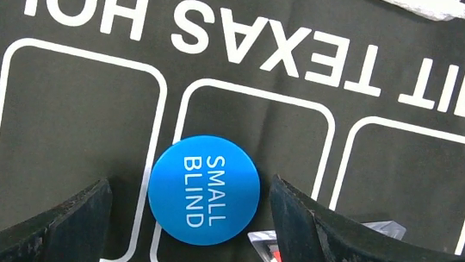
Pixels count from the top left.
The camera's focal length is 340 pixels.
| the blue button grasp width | 5.0 cm. |
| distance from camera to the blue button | 15.1 cm. |
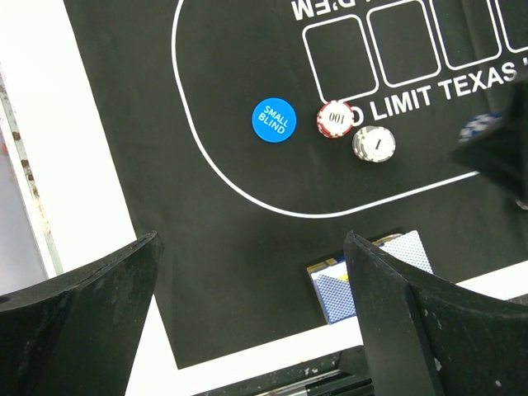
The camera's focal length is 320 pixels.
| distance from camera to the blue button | 36.6 cm. |
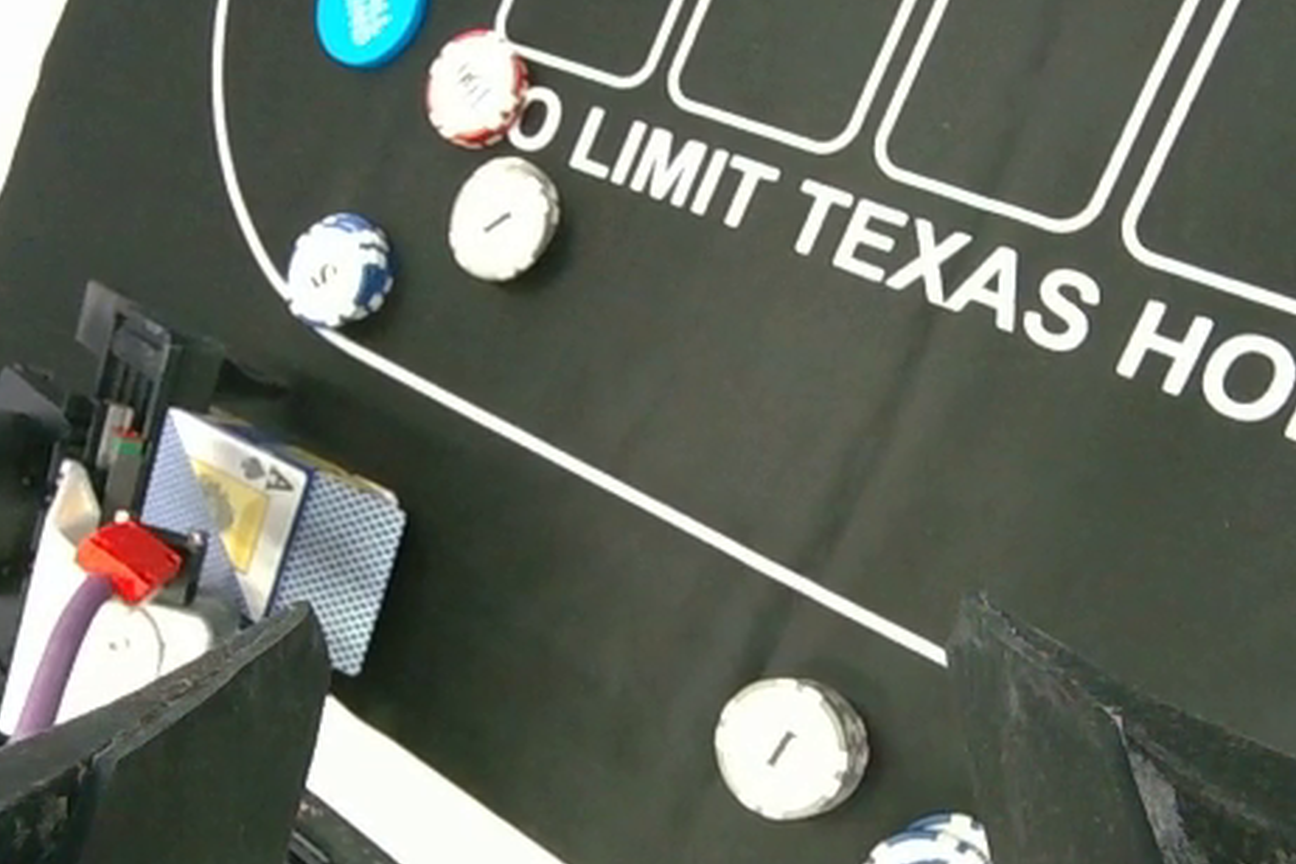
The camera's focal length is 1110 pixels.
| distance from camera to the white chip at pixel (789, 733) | 31.6 cm. |
